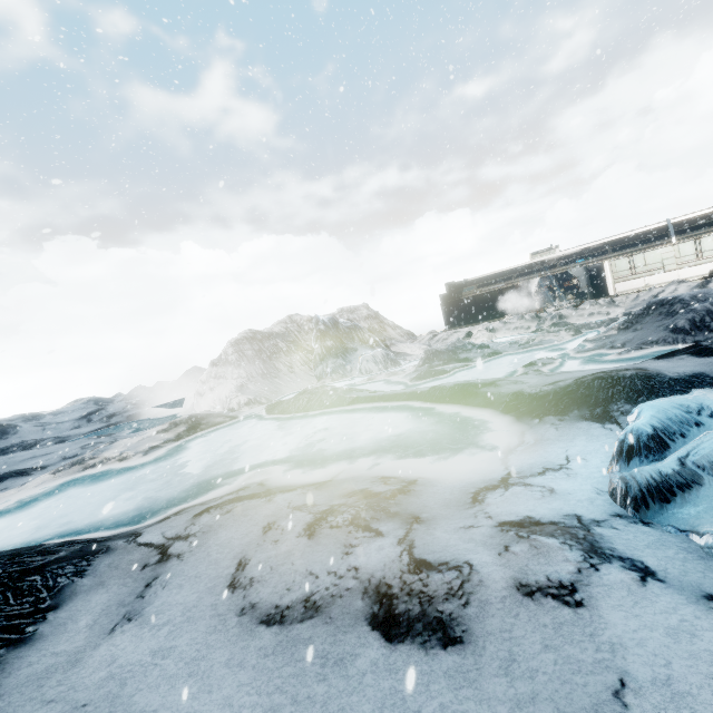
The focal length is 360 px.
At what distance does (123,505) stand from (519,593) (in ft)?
36.3

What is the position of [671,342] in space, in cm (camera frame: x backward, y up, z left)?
(-1228, 48, -1084)

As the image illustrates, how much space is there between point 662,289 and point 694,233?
4.90 meters

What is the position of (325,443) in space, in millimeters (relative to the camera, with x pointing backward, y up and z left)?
(-11492, -2819, 988)

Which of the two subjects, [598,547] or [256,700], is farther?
[598,547]

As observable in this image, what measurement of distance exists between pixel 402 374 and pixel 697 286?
18810 millimetres

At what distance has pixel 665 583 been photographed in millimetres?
2988

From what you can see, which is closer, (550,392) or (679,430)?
(679,430)

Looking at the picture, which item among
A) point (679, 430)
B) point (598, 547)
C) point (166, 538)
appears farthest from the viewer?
point (166, 538)

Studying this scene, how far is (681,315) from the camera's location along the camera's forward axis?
42.9 ft

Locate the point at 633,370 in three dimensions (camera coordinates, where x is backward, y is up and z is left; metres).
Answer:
(-7.97, -0.31, -6.19)

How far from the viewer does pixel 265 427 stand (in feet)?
52.6

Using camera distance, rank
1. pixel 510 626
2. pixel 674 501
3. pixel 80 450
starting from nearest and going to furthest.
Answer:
pixel 510 626 < pixel 674 501 < pixel 80 450

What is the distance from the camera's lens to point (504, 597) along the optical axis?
3.20 metres

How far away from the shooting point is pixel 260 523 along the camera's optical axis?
19.4ft

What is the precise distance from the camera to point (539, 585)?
3223 millimetres

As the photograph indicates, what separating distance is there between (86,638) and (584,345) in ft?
61.2

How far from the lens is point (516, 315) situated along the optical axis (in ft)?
94.4

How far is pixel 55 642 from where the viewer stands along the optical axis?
4.43 meters

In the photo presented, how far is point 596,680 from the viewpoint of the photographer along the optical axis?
7.90 feet

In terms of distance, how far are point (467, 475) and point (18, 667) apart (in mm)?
6520

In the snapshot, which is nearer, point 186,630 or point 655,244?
point 186,630

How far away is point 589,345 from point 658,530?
14.2m
